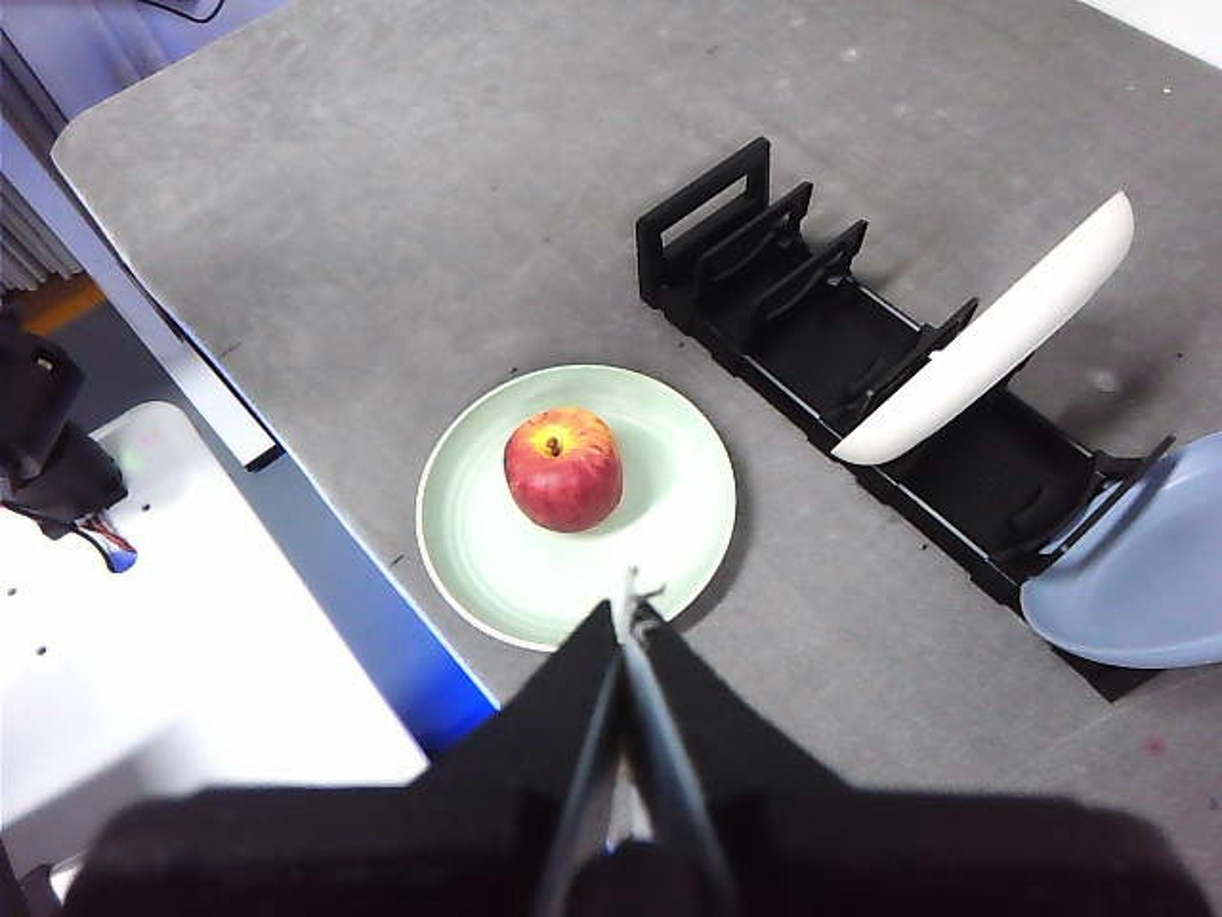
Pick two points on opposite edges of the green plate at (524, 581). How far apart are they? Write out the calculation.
True size: about 20.0 cm
Edge pixels: (419, 543), (729, 462)
Size in pixels = sqrt((729 - 419)^2 + (543 - 462)^2) = 320 px
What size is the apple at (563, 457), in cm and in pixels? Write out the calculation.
True size: about 7.5 cm
Edge pixels: (563, 407), (563, 532)
Size in pixels = 532 - 407 = 125 px
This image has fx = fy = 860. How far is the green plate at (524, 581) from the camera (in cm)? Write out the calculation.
Distance = focal length * true size / size in pixels = 860 * 20.0 / 320 = 53.8 cm
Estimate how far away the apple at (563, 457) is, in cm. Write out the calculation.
Distance = focal length * true size / size in pixels = 860 * 7.5 / 125 = 51.6 cm
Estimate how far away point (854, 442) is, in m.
0.45
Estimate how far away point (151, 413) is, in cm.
60.8
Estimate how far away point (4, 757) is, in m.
0.49
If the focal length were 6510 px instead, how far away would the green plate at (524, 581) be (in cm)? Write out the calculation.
Distance = focal length * true size / size in pixels = 6510 * 20.0 / 320 = 406.9 cm
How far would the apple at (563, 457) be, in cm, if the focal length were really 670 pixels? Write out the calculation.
Distance = focal length * true size / size in pixels = 670 * 7.5 / 125 = 40.2 cm
